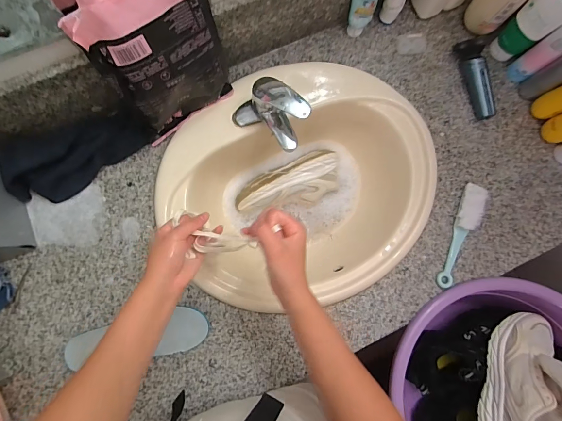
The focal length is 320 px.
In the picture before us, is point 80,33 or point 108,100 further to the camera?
point 108,100

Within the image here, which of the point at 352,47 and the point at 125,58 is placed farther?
the point at 352,47

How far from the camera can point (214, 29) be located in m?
0.480

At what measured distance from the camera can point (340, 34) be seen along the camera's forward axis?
0.653 metres

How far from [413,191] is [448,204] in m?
0.076

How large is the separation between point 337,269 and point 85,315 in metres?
0.464

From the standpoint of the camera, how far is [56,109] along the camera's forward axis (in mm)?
525

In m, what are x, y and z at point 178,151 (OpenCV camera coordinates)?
(-0.192, -0.110, 0.592)

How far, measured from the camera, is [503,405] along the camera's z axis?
1.801ft

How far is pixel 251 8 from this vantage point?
50.2 cm

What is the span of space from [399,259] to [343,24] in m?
0.489

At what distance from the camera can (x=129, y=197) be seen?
58.8cm

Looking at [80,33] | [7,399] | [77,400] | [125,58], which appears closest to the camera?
[77,400]

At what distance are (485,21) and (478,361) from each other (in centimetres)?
66.7

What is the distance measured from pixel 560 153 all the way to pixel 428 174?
28.2cm

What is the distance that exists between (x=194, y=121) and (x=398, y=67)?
430mm

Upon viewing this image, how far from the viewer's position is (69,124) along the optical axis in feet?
1.890

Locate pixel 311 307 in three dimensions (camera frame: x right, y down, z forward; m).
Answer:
(0.038, 0.120, 0.391)

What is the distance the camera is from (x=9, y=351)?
0.547 m

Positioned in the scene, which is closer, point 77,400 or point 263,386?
point 77,400

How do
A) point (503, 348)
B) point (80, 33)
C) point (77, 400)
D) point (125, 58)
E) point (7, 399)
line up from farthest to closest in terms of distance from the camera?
point (503, 348), point (7, 399), point (125, 58), point (80, 33), point (77, 400)

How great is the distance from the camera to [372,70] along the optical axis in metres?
0.652

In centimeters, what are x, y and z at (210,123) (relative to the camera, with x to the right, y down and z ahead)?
(-13.4, -16.5, 59.9)
